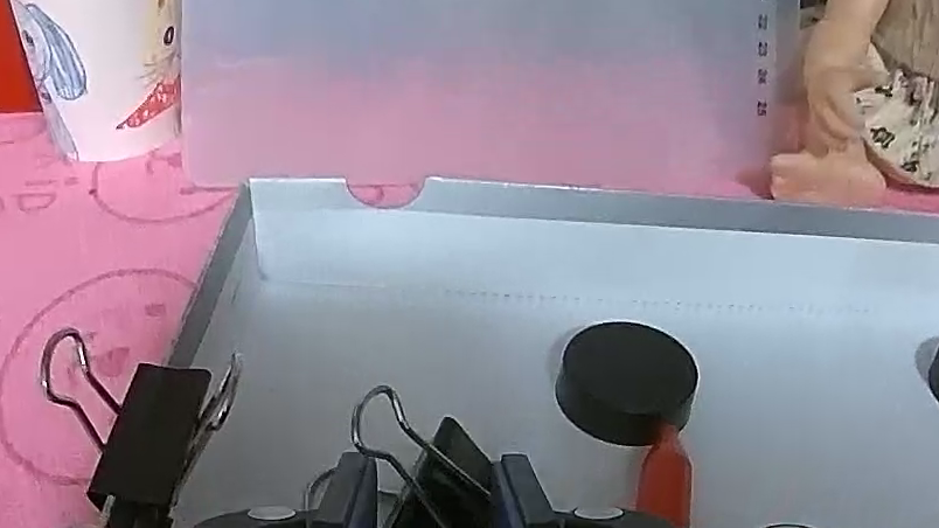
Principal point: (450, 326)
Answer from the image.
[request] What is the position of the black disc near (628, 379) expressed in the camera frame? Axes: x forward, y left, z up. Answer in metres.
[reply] (0.206, -0.046, -0.028)
